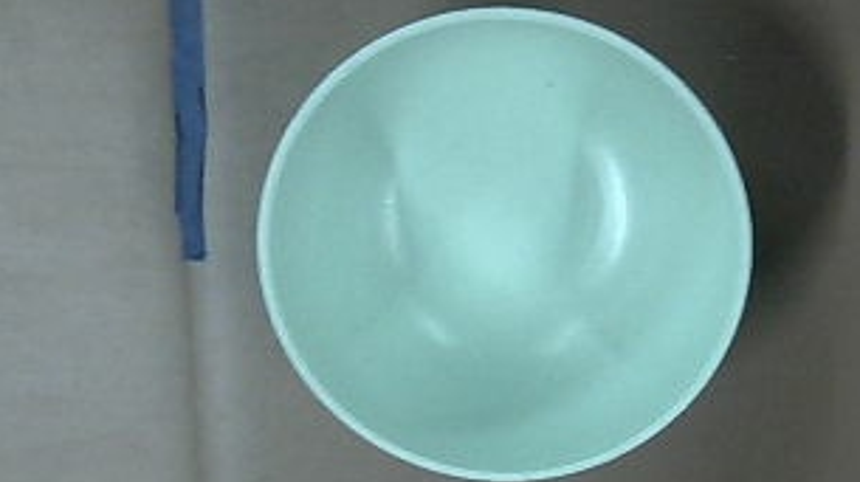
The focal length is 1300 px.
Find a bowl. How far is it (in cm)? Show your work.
Position in the image: (506, 221)
Endpoints: (258, 245), (751, 245)
Span in the image = 751 - 258 = 493 px
Actual span ≈ 13.1 cm
Distance from the camera = focal length × actual span / span in the image = 1300 × 13.1 / 493 = 34.5 cm
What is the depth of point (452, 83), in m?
0.364
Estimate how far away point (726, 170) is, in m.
0.348
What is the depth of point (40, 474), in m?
0.411
